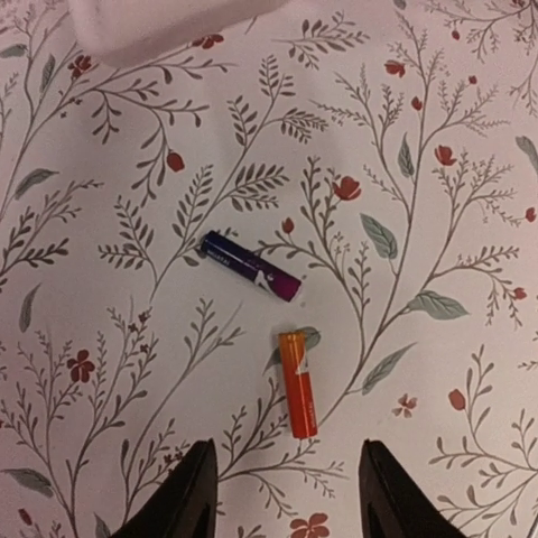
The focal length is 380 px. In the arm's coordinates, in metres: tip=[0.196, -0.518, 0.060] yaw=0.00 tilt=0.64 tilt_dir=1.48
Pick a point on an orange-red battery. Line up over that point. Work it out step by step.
Orange-red battery: pixel (295, 363)
Where the gripper would land: (280, 420)
Error right in the image ≈ 0.005 m
Error up in the image ≈ 0.024 m
Image right, in the arm's axes = (cos(yaw), sin(yaw)) = (cos(0.00), sin(0.00)) = (1.000, 0.000)
Image up, in the arm's axes = (-sin(yaw), cos(yaw)) = (0.000, 1.000)
Move = error right * image right + error up * image up = 0.005 * (1.000, 0.000) + 0.024 * (0.000, 1.000) = (0.005, 0.024) m
Goal = tip + move = (0.196, -0.518) + (0.005, 0.024) = (0.201, -0.494) m
Length of the move = sqrt(0.005^2 + 0.024^2) = 0.025 m
Lined up before moving (within 0.02 m)? 0.025 >= 0.02, so no
